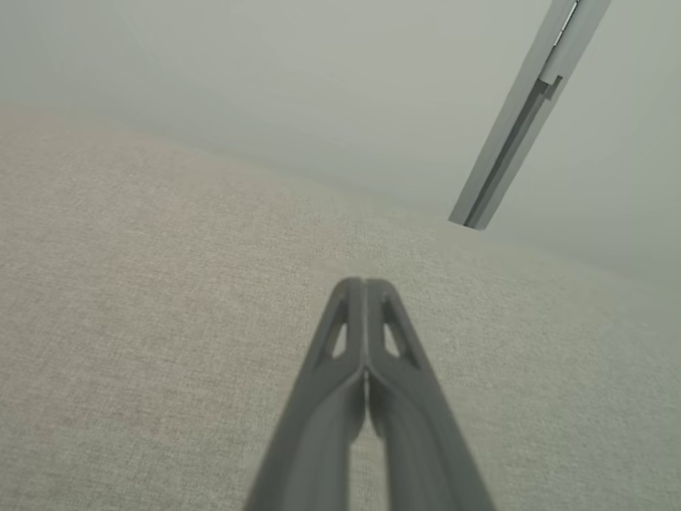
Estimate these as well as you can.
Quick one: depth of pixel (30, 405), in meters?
Roughly 0.197 m.
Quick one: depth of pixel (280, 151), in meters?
Roughly 0.744 m.
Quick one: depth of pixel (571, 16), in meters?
Roughly 0.638 m.
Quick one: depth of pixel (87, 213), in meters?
Roughly 0.305 m.
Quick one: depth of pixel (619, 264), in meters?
Roughly 0.825 m.
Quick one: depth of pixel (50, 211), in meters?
Roughly 0.298 m.
